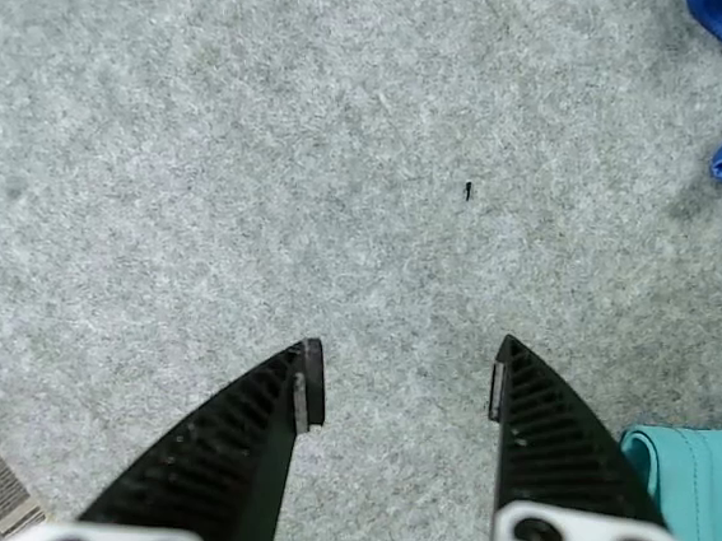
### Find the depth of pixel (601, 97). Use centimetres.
21.7 centimetres

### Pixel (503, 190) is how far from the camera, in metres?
0.221 metres

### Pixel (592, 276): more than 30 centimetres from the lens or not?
no

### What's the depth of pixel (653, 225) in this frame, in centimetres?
21.9 centimetres

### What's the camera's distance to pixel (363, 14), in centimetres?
22.0 centimetres

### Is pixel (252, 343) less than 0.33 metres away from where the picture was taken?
yes

